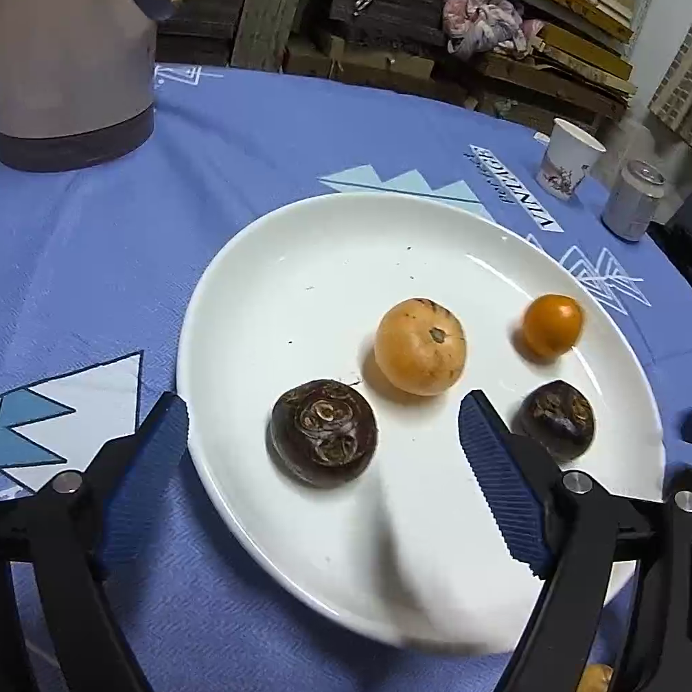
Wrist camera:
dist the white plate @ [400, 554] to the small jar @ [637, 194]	18.5 inches.
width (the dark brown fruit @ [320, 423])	1.6 inches.
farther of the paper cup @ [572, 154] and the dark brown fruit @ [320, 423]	The paper cup.
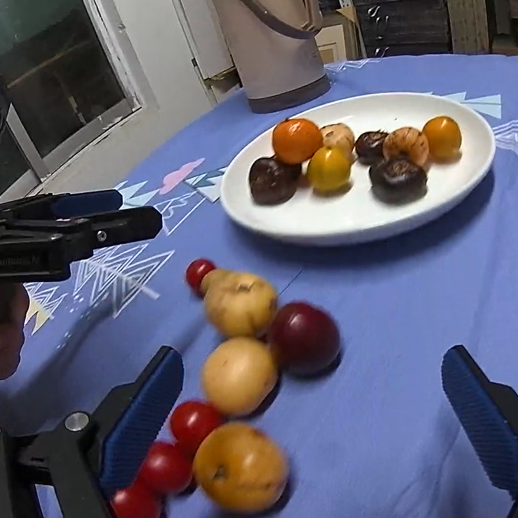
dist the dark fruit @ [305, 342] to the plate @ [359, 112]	12.5 inches.
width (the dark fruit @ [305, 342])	1.4 inches.
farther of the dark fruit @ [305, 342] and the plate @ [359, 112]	The plate.
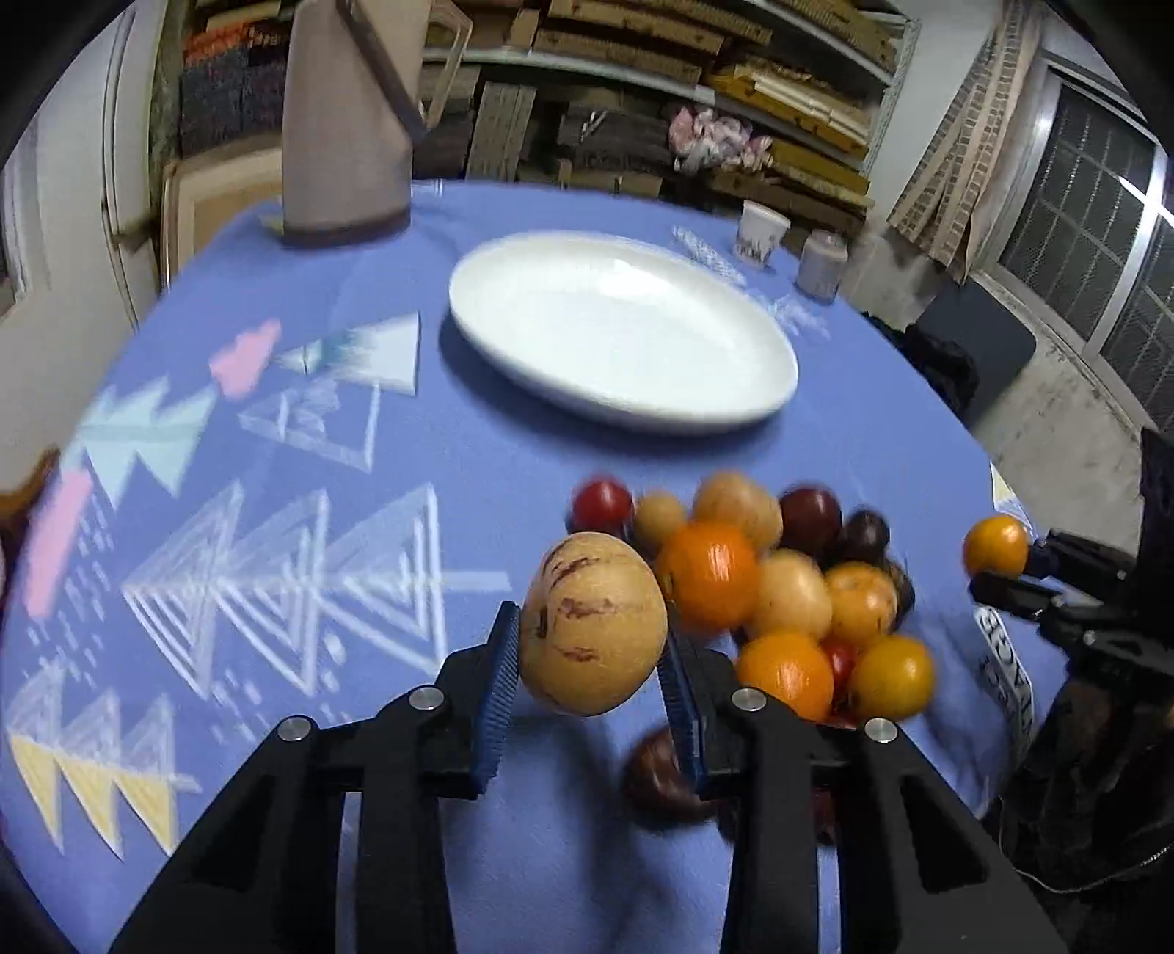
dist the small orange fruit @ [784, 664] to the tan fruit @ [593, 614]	3.5 inches.
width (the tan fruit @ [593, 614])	1.4 inches.
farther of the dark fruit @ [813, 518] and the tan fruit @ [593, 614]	The dark fruit.
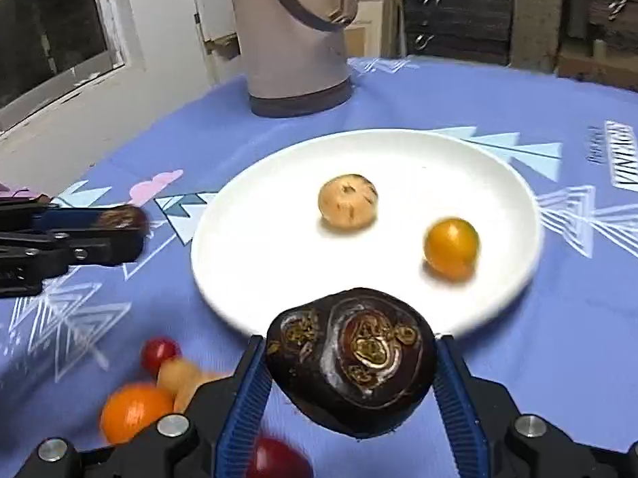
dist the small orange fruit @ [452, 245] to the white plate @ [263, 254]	5.8 inches.
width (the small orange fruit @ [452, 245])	1.4 inches.
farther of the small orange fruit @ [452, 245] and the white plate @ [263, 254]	The white plate.
